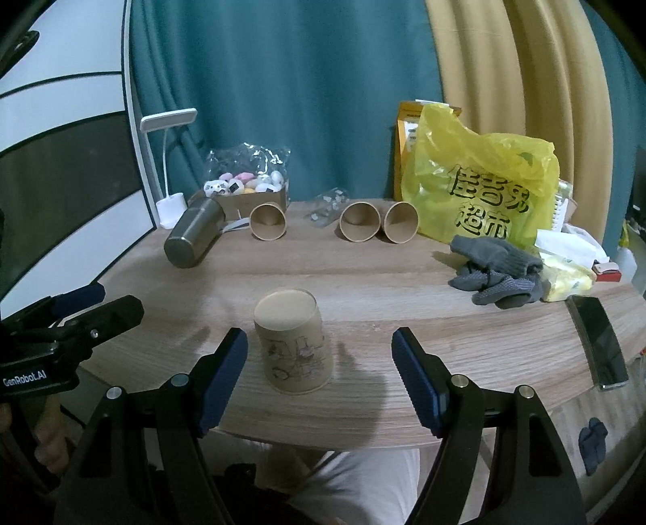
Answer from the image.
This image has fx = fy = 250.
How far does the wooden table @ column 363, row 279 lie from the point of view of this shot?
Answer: 13.7 inches.
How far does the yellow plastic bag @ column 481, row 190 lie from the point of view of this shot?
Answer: 13.9 inches.
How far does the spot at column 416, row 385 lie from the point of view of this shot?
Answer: 3.2 inches.
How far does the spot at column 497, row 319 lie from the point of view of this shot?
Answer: 9.7 inches.
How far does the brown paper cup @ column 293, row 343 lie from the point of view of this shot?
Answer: 7.0 inches.
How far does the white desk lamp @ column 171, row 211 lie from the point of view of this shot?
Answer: 23.6 inches.
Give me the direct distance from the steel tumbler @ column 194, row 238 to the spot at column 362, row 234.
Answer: 11.9 inches.
